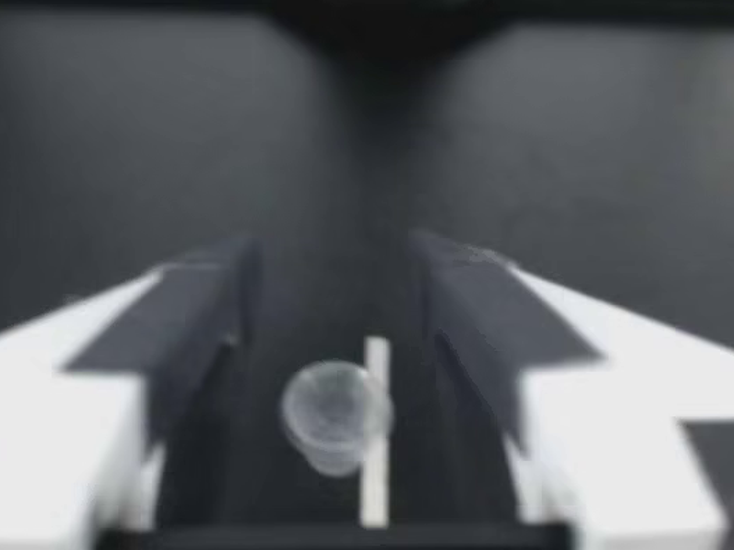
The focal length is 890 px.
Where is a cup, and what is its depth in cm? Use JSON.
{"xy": [336, 414], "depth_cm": 37.1}
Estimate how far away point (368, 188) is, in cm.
52.1
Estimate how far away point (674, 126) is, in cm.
56.5
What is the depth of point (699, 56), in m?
0.63
